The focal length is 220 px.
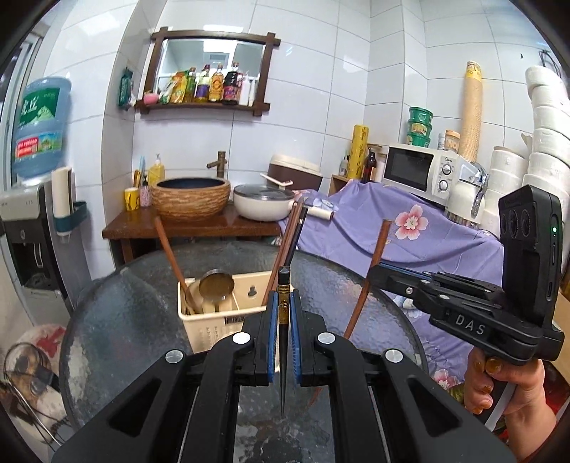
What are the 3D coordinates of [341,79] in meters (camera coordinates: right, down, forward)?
(0.388, -1.090, 1.167)

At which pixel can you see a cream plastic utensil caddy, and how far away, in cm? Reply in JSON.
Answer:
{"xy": [213, 320], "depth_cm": 21.5}

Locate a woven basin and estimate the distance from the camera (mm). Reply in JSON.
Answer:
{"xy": [191, 198], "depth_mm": 798}

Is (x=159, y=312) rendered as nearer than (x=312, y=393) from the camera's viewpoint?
No

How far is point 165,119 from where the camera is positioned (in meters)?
0.961

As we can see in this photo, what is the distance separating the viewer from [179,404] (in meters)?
0.050

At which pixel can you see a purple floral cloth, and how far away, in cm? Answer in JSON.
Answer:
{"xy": [409, 234], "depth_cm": 81.2}

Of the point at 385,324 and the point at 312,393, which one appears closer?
the point at 312,393

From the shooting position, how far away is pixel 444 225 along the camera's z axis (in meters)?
0.675

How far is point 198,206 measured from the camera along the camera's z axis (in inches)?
32.72

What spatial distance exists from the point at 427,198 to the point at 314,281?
0.700 metres

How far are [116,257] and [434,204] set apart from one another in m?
1.502

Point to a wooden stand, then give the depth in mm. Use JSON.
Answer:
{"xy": [192, 228], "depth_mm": 815}

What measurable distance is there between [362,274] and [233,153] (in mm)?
949

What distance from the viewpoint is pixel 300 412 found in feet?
0.797

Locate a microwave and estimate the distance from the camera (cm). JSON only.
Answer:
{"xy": [420, 171], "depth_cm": 86.8}

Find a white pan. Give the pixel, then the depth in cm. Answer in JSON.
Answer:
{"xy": [263, 204], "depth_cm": 89.6}

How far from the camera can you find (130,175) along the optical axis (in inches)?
38.55

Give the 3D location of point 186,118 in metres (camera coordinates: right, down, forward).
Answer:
(-0.548, -0.679, 1.003)

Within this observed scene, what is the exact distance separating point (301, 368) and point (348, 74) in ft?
5.511

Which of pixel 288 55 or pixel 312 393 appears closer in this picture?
pixel 312 393

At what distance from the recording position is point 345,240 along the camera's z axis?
3.012 ft

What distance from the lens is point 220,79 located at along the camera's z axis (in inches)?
35.35
